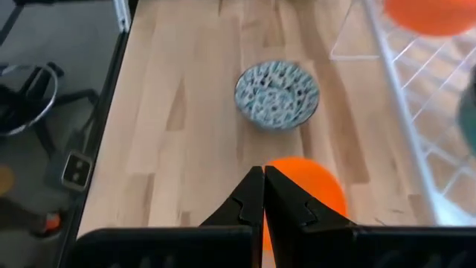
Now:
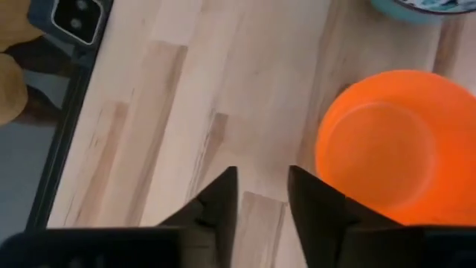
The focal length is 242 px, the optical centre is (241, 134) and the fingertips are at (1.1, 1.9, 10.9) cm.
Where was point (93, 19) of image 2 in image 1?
[85, 171]
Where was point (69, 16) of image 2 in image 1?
[72, 172]
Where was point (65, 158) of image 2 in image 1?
out of view
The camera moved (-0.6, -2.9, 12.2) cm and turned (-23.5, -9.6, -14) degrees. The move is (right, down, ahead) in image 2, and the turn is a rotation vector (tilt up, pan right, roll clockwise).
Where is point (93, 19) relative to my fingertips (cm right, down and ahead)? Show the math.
Same point in image 1: (85, 171)
Lens distortion: small
Without the rotation = (85, 171) rotated by (23.5, 9.6, 14) degrees = (139, 39)
Shift in x = 139 - 93 = 46 px
Pixels from centre = 139 - 241 = -102 px
Depth = (focal length × move right - pixels from centre × move ahead) / shift = (242 × (-0.6) - (-102) × 12.2) / 46 = (-145.2 - (-1244.4)) / 46 = 1099.2 / 46 = 23.9 cm
Right of the camera ≈ -14.8 cm
Down from the camera ≈ -11.5 cm
Offset = (right, down, depth) - fingertips = (-14.8, -11.5, 23.9) - (1.1, 1.9, 10.9) = (-15.9, -13.4, 13.0) cm
Is that point where the fingertips would close? no
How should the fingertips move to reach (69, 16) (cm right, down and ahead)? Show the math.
Same point in image 1: (72, 172)
Lens distortion: small
Without the rotation = (72, 172) rotated by (23.5, 9.6, 14) degrees = (128, 37)
Shift in x = 128 - 69 = 59 px
Pixels from centre = 128 - 241 = -113 px
Depth = (focal length × move right - pixels from centre × move ahead) / shift = (242 × (-0.6) - (-113) × 12.2) / 59 = (-145.2 - (-1378.6)) / 59 = 1233.4 / 59 = 20.9 cm
Right of the camera ≈ -15.0 cm
Down from the camera ≈ -10.3 cm
Offset = (right, down, depth) - fingertips = (-15.0, -10.3, 20.9) - (1.1, 1.9, 10.9) = (-16.1, -12.2, 10.0) cm
Is that point where the fingertips would close? no
